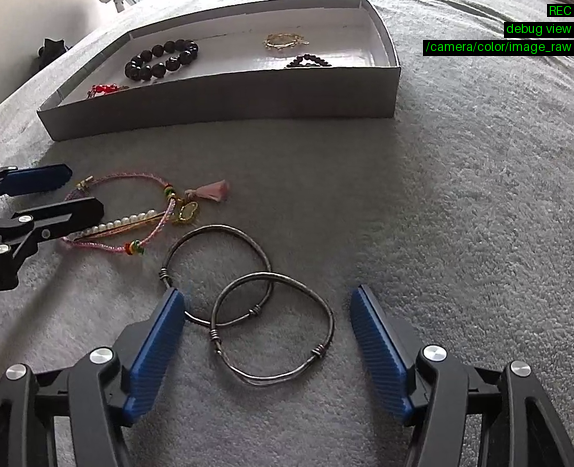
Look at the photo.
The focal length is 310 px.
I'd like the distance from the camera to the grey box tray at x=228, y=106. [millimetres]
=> 185 mm
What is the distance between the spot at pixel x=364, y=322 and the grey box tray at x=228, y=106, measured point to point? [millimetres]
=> 152 mm
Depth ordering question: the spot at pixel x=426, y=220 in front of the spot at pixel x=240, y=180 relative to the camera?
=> Yes
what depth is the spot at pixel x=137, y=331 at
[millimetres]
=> 86 mm
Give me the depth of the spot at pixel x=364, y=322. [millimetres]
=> 100 mm
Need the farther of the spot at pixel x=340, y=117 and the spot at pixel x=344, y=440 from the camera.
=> The spot at pixel x=340, y=117
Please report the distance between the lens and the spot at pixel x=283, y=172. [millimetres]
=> 160 mm
